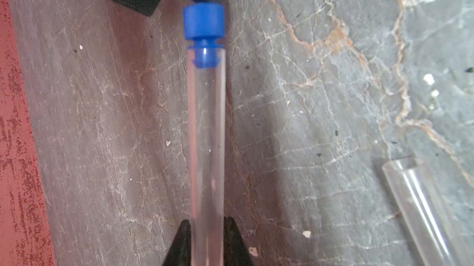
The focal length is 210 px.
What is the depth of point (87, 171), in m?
0.298
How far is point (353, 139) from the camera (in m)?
0.105
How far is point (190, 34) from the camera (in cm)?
7.7
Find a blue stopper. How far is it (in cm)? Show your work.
Position in the image: (202, 15)
Edge pixels: (185, 36), (225, 34)
Apparent size = √((225 - 185)² + (36 - 34)²) = 40 px
True size ≈ 1.5 cm
Distance = focal length × true size / apparent size = 210 × 1.5 / 40 = 7.9 cm
